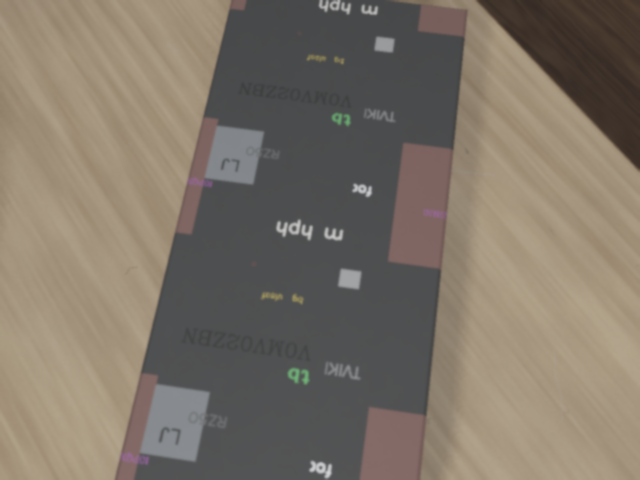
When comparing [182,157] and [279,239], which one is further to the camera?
[182,157]

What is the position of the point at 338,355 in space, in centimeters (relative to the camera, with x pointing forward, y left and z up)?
(18.5, -0.4, -2.5)

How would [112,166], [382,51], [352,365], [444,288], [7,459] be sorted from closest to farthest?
1. [352,365]
2. [382,51]
3. [7,459]
4. [444,288]
5. [112,166]

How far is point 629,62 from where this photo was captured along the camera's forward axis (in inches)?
30.03

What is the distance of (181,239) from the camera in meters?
0.197

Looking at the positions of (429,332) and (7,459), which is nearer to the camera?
(429,332)

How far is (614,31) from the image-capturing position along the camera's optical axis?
0.758 m

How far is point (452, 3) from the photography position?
1.125 feet

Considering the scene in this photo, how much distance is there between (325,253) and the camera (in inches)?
7.68

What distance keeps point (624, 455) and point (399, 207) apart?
0.129m

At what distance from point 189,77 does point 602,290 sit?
0.172m

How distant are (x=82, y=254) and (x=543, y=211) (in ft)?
0.539

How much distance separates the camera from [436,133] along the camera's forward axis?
0.208m

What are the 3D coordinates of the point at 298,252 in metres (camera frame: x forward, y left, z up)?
(0.195, 0.005, -0.003)

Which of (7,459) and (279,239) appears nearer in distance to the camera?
(279,239)

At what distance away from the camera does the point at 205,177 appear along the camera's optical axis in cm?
20.3

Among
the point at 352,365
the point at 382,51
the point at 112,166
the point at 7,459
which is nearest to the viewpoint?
the point at 352,365

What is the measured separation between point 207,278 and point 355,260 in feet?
0.111

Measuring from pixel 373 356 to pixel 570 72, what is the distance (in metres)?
0.729

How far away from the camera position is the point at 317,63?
217 millimetres

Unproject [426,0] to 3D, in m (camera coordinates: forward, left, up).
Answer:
(0.344, -0.043, 0.097)

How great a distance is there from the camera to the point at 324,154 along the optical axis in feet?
0.675

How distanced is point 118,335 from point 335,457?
13.2 centimetres
